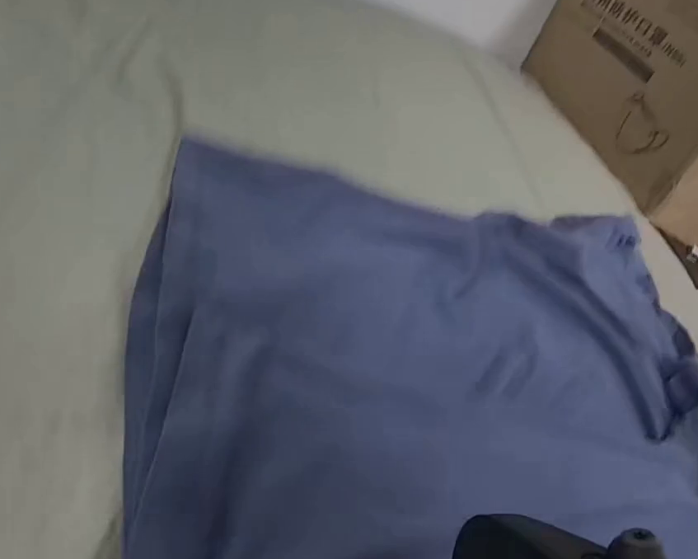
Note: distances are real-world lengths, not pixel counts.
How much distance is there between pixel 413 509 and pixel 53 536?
0.17m

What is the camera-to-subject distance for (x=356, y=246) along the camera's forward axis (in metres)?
0.34

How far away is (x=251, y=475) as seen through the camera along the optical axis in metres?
0.20

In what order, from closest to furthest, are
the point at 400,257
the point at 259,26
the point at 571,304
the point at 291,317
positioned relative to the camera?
1. the point at 291,317
2. the point at 400,257
3. the point at 571,304
4. the point at 259,26

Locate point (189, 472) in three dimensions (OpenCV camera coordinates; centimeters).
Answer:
(-6.8, 8.9, 19.2)

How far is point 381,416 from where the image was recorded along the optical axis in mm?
258

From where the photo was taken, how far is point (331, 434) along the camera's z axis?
0.24 metres

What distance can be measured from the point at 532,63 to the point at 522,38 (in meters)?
0.07

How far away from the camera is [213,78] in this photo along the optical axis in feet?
1.42

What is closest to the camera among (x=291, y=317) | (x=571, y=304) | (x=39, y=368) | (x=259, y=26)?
(x=39, y=368)

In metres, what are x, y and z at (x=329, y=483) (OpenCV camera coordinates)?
(-0.006, 0.099, 0.218)

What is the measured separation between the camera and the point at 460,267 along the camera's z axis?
38.4 centimetres

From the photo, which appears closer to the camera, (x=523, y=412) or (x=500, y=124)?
(x=523, y=412)

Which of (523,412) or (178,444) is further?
(523,412)

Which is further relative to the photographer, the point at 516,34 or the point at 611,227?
the point at 516,34

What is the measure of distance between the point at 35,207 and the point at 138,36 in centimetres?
30.6

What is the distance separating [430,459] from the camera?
25.2cm

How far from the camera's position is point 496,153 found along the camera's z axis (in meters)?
0.61

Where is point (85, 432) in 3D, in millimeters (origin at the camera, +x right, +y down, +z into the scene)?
(-117, 71, 182)

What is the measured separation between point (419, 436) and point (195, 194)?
0.21 meters

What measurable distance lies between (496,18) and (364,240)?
3.445 ft

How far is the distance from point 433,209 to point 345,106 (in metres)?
0.16

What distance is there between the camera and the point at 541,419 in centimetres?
32.0
